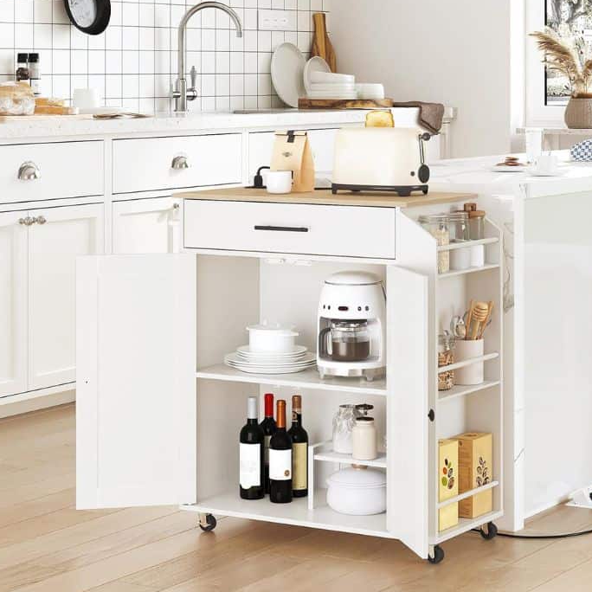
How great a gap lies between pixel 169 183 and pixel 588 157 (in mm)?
1836

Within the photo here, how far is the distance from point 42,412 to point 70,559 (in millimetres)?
2325

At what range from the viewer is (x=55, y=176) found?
255 inches

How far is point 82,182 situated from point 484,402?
2358mm

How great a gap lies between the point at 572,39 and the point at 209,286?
468 cm

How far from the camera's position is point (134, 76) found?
326 inches

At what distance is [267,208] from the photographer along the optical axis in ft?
14.8

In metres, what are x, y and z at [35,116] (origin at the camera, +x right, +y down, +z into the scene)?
(-0.88, -0.61, 6.72)

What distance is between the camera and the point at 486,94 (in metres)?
9.11

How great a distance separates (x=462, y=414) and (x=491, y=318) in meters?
0.25

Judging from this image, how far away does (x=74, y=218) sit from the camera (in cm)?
663

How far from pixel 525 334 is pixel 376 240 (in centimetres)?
62

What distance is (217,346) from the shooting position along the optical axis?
484 cm

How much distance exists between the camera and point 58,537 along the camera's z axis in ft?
15.4

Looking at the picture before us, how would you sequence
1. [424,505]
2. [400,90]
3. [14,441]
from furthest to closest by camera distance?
[400,90] → [14,441] → [424,505]

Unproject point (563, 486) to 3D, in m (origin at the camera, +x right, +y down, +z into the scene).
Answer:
(0.68, 0.49, 5.04)

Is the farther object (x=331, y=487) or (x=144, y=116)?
(x=144, y=116)

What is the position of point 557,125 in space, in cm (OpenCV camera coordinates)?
(120, -79, 907)

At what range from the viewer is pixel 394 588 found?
4.11m

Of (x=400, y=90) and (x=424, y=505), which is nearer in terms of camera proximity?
(x=424, y=505)

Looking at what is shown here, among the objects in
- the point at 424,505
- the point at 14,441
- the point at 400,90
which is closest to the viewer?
the point at 424,505

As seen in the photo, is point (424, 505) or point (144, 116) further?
point (144, 116)

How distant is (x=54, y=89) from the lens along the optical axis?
7734mm
